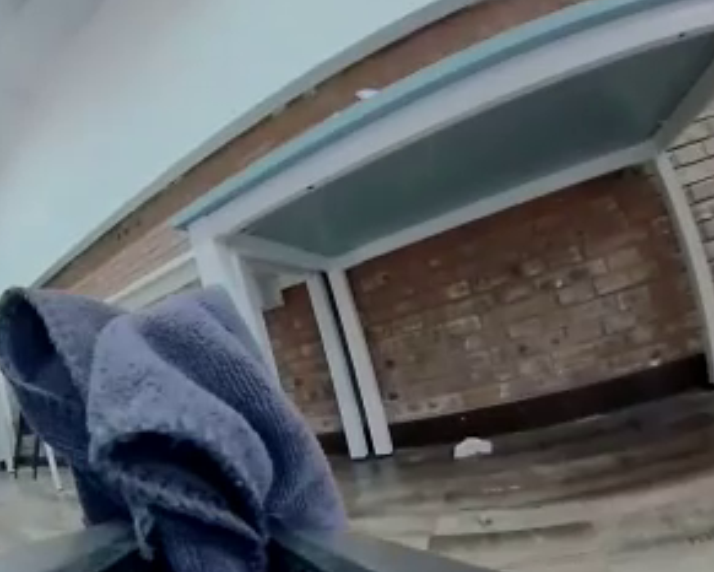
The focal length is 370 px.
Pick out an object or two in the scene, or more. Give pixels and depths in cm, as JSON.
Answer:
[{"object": "cloth", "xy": [172, 440], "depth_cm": 7.4}]

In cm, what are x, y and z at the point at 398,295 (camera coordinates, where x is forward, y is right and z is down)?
(135.8, 14.6, 3.3)

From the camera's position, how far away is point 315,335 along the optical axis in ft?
4.720

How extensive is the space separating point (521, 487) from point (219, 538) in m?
0.936

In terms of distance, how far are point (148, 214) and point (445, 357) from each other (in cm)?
160.4

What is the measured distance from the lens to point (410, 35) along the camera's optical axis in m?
1.370

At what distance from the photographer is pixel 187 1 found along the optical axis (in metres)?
1.601

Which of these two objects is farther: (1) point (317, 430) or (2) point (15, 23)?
(2) point (15, 23)

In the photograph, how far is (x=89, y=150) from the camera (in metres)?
1.806

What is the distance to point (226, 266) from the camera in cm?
69.8

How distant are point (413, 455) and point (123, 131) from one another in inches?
82.37

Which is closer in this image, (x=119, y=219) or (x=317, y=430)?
(x=317, y=430)

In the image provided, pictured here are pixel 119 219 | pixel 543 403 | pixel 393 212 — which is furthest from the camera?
pixel 119 219

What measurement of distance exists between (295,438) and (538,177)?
4.160 ft

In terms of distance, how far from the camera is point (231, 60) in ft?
4.890

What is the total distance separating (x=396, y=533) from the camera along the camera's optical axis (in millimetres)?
716

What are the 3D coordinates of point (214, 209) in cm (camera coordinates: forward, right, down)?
(66.7, -25.9, -15.1)

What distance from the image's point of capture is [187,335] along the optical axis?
0.090m
